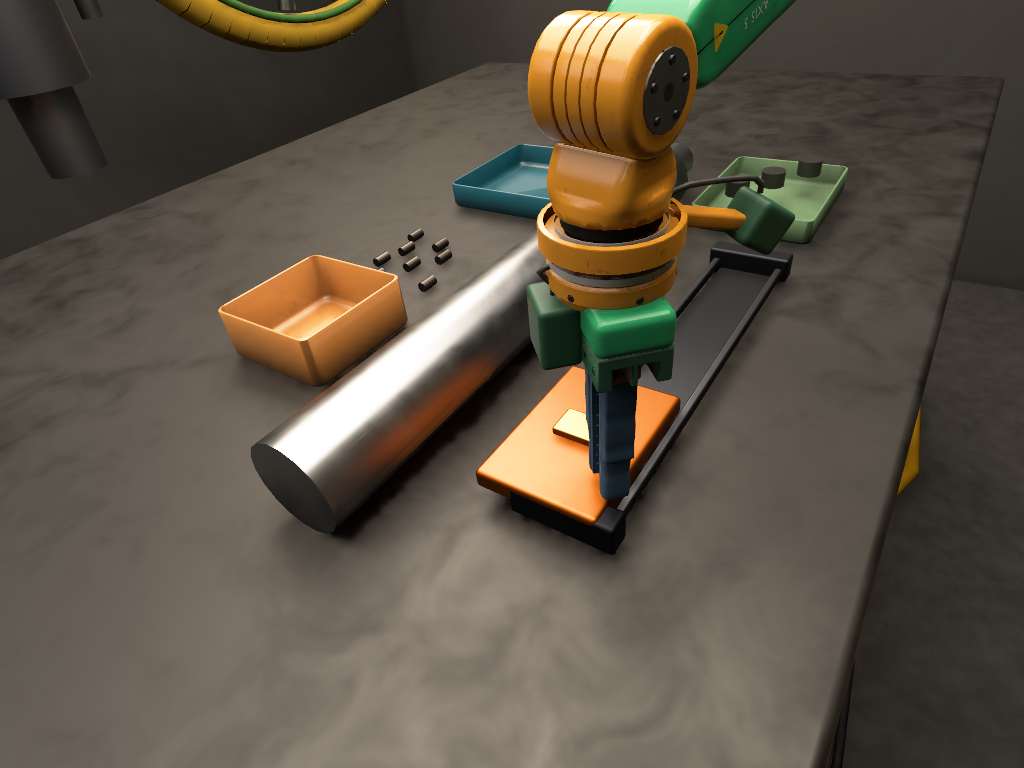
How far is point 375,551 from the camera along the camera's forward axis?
16.79 inches

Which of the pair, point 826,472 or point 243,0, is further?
point 243,0

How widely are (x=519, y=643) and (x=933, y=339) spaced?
0.452 metres

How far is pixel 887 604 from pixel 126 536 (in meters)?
1.348

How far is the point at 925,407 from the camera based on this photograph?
1688 millimetres

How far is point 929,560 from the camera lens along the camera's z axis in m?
1.326

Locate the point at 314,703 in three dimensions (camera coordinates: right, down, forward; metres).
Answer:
(-0.109, 0.177, 0.348)

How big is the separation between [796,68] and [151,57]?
82.46 inches

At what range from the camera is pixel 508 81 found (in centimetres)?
148.0

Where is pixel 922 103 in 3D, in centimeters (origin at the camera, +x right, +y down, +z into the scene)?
(68.7, -47.0, 105.1)

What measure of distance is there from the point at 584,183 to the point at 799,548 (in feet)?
0.893

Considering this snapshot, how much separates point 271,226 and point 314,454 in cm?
61.8

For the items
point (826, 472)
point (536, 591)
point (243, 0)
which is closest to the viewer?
point (536, 591)

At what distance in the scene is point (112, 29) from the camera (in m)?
1.895

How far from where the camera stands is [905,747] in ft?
3.461

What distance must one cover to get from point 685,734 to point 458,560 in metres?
0.168

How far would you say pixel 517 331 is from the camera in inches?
21.23

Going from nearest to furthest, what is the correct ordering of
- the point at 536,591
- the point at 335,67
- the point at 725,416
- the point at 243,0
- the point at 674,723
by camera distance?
the point at 674,723 → the point at 536,591 → the point at 725,416 → the point at 243,0 → the point at 335,67

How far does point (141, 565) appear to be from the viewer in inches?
17.22

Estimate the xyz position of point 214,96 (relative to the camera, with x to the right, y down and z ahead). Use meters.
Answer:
(-1.044, -1.009, 2.202)

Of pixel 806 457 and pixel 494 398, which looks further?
pixel 494 398

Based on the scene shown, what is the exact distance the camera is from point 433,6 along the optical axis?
270.2 cm

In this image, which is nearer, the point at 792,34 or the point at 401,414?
the point at 401,414
